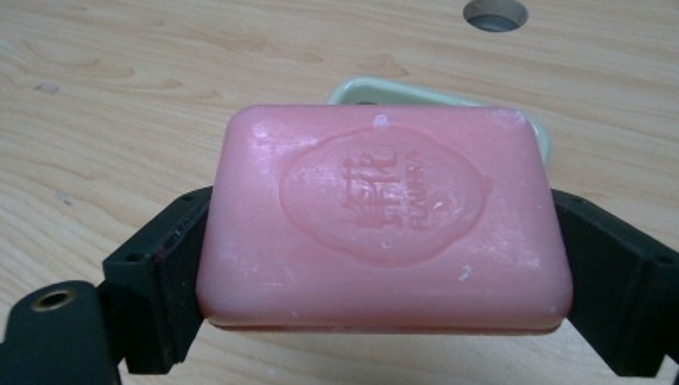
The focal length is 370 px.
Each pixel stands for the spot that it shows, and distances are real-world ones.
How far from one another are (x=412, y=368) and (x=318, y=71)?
210mm

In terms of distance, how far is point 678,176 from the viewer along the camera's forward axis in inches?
7.83

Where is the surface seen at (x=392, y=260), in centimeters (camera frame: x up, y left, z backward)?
(-1.3, -1.0, -7.2)

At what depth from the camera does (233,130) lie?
88mm

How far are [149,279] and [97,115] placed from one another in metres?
0.272

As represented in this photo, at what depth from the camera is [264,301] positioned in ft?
0.231

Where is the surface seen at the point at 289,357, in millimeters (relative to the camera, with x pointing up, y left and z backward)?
(-77, 23, -173)

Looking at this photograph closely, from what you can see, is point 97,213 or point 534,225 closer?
point 534,225

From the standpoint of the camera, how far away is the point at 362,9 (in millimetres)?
312

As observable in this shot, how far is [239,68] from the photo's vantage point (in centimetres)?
28.9

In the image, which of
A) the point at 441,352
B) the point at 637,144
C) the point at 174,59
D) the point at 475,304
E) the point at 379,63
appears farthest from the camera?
the point at 174,59

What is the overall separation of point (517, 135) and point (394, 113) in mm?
29

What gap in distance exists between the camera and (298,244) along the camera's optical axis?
7.4cm

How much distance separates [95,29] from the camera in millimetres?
341

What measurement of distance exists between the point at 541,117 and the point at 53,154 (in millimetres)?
333

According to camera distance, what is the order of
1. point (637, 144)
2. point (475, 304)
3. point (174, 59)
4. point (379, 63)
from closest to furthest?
point (475, 304)
point (637, 144)
point (379, 63)
point (174, 59)

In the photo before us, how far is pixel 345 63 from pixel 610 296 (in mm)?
245

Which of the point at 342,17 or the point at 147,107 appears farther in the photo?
the point at 342,17

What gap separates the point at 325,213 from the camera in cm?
7.6

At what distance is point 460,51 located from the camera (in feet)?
0.890

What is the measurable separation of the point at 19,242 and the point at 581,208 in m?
0.287

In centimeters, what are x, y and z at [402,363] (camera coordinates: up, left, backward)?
(-7.8, -2.9, -16.5)

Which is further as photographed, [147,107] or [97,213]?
[147,107]
